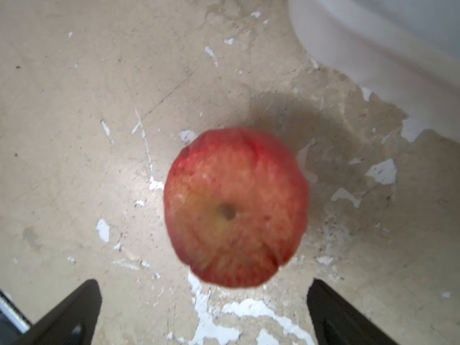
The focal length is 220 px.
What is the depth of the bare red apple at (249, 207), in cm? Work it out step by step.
True size ≈ 5.6 cm
Opposite edges: (164, 207), (307, 207)
Apparent size = 307 − 164 = 143 px
Depth = focal length × true size ÷ apparent size = 220 × 5.6 ÷ 143 = 8.6 cm
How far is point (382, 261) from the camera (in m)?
0.128
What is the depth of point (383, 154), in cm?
12.1
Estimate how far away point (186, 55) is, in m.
0.138
